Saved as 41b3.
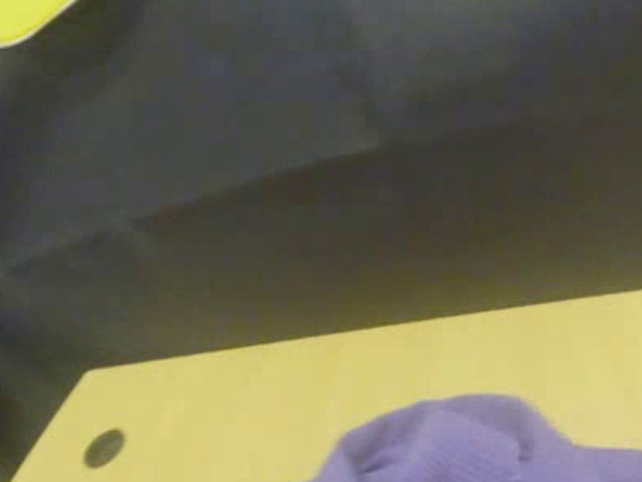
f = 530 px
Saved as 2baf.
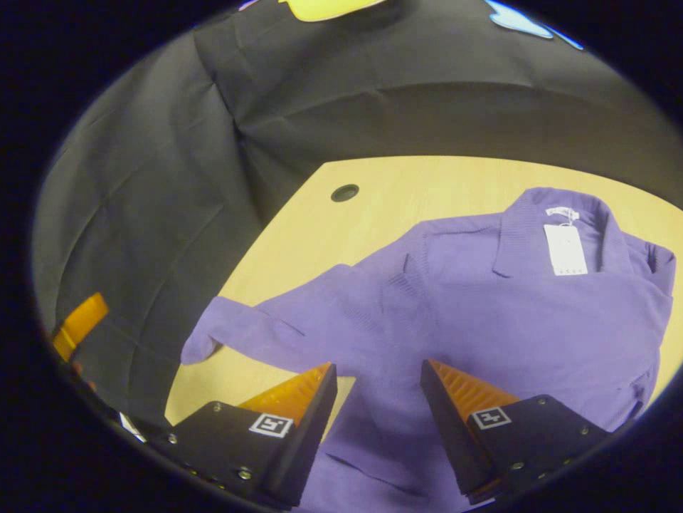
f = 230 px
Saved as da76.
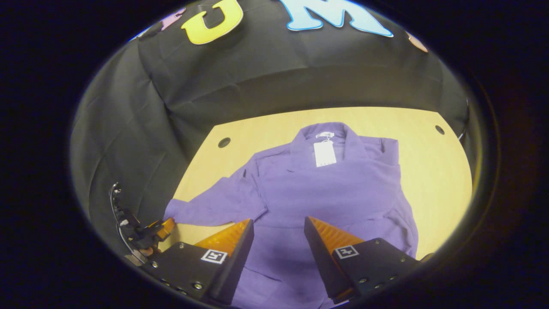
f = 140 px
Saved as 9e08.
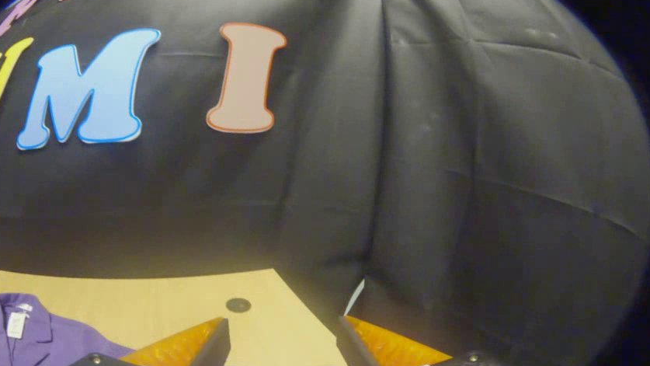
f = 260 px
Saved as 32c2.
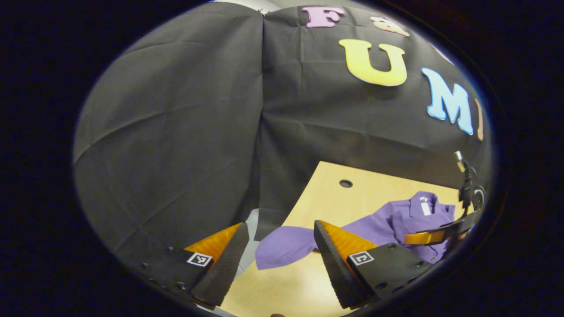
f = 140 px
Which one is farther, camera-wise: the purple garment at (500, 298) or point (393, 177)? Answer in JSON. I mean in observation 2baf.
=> {"result": "point (393, 177)"}
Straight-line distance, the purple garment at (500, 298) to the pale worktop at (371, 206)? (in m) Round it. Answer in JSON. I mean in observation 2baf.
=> {"result_m": 0.26}
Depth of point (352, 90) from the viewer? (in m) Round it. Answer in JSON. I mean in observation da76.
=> {"result_m": 0.39}
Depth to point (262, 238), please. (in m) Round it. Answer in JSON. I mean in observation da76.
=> {"result_m": 0.23}
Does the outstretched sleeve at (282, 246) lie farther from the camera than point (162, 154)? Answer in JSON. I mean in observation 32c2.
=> {"result": false}
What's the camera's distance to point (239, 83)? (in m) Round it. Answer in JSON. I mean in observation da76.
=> {"result_m": 0.44}
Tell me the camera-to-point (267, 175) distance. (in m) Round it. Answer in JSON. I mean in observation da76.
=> {"result_m": 0.35}
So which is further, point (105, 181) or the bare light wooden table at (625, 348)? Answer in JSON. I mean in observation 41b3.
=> {"result": "point (105, 181)"}
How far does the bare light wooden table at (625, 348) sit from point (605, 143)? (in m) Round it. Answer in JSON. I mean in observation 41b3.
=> {"result_m": 0.19}
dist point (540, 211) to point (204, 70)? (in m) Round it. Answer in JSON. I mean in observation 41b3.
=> {"result_m": 0.33}
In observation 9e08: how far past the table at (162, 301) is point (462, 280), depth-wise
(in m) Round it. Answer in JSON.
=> {"result_m": 0.11}
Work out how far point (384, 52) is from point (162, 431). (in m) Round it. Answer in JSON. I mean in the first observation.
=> {"result_m": 0.44}
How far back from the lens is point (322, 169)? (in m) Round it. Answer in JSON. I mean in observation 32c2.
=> {"result_m": 0.67}
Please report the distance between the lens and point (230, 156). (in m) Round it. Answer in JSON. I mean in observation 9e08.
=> {"result_m": 0.55}
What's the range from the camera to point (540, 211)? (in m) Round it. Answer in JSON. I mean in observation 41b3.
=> {"result_m": 0.43}
